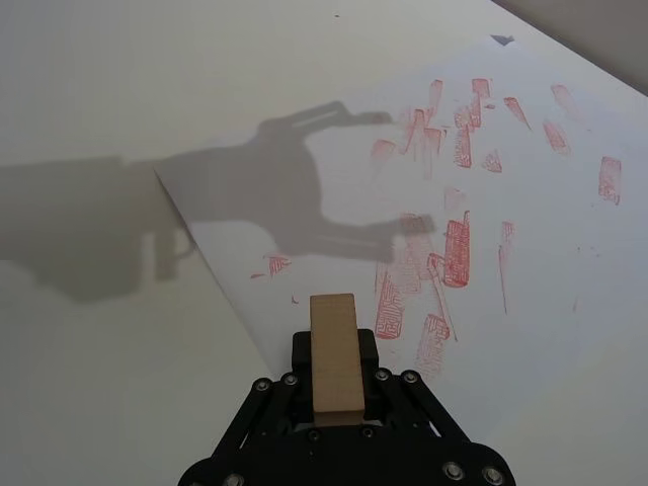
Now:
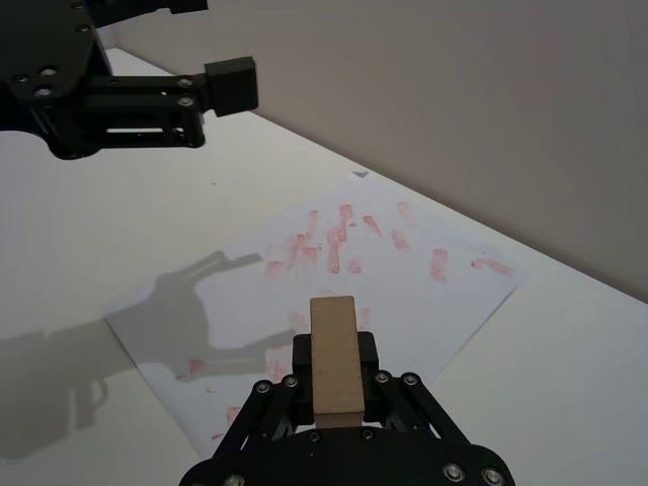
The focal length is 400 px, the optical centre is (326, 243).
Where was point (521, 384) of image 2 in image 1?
out of view
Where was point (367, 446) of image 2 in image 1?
on the gripper
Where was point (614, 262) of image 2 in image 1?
out of view
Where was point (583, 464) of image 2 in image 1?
out of view
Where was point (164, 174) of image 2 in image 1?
out of view
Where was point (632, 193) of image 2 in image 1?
out of view
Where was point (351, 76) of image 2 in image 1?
out of view
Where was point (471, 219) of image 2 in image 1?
out of view
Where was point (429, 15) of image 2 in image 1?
out of view
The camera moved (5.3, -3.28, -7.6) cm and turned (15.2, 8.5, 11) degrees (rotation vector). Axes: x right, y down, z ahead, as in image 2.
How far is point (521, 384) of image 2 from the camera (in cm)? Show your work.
Match in image 1: out of view, so can't triangulate
Estimated depth ≈ 27.7 cm
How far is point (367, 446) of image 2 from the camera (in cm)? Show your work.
Match in image 1: it moves with the camera, so can't triangulate
Estimated depth ≈ 10.6 cm
